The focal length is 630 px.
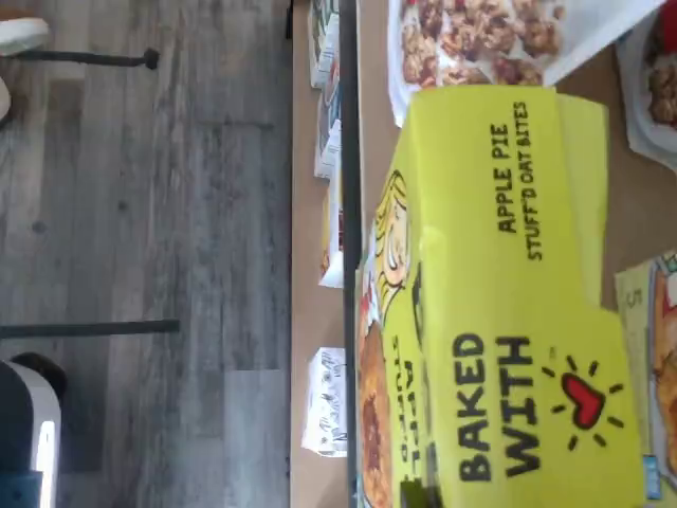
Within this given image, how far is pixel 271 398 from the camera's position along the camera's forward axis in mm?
994

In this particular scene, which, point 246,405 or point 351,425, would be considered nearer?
point 351,425

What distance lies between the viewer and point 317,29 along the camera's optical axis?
37.82 inches

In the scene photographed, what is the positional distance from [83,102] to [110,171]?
13.5 cm

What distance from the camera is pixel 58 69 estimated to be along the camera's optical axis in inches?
42.85

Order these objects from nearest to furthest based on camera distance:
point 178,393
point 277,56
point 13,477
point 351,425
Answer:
1. point 351,425
2. point 13,477
3. point 178,393
4. point 277,56

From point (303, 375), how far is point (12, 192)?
55.1 cm

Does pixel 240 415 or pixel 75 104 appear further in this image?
pixel 75 104

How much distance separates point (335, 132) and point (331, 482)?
49.0 centimetres

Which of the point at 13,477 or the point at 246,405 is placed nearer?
the point at 13,477

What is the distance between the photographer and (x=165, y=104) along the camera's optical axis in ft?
3.598

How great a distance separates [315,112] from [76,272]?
457mm

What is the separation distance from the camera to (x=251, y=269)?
41.03 inches

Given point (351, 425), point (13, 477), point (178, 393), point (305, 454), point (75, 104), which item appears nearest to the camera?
point (351, 425)

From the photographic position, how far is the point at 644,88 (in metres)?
0.338

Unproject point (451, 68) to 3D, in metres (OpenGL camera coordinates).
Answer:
(0.045, 0.086, -0.279)

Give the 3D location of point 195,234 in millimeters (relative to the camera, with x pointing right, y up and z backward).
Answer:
(-249, 51, -1044)

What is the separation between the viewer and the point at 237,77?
1.128 metres

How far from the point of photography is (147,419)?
96.1cm

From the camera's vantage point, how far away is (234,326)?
1.014 meters

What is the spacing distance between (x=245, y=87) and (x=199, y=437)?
0.596 m

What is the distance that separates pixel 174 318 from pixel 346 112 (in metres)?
0.706

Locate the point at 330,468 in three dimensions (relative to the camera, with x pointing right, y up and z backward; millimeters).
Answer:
(-24, -290, -917)
